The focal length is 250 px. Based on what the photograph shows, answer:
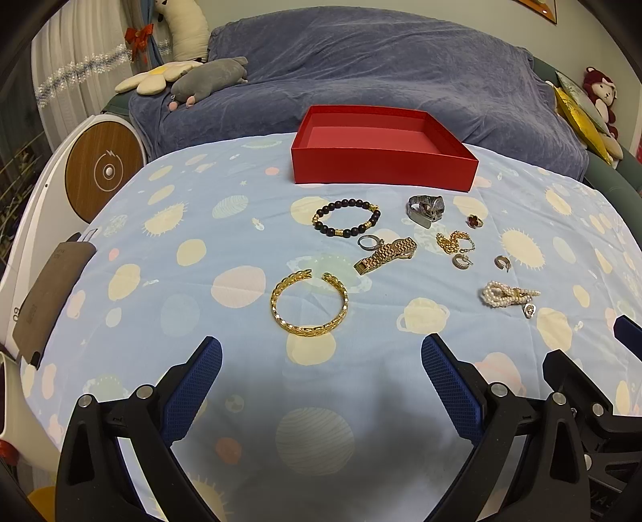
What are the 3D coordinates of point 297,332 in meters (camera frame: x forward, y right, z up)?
(0.174, -0.018, -0.044)

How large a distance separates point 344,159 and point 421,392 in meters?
0.256

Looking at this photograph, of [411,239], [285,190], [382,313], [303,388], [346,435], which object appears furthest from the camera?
[285,190]

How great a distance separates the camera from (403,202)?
273 millimetres

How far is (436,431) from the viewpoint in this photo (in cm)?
12.2

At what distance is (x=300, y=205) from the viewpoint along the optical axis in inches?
10.76

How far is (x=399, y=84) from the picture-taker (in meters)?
0.799

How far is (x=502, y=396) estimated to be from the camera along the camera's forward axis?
0.192 ft

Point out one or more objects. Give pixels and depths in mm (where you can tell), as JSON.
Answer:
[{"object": "open red box", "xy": [384, 161], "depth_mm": 275}, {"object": "blue-grey blanket", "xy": [381, 68], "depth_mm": 878}, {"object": "gold cuff bangle", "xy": [309, 303]}, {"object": "dark bead bracelet", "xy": [347, 217]}, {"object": "gold watch band", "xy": [385, 255]}, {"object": "gold chain", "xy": [454, 241]}]

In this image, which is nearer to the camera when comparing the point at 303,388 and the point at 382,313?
the point at 303,388

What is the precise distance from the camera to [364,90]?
73.2 centimetres

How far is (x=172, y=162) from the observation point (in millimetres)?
416

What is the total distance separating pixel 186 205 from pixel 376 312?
10.92 inches

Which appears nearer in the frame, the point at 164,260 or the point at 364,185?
the point at 164,260

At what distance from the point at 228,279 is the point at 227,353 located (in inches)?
2.76

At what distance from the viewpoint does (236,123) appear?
0.808 metres

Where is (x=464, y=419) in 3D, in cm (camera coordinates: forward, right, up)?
(6.4, 4.9, -5.1)

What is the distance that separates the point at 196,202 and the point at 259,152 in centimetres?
15.3
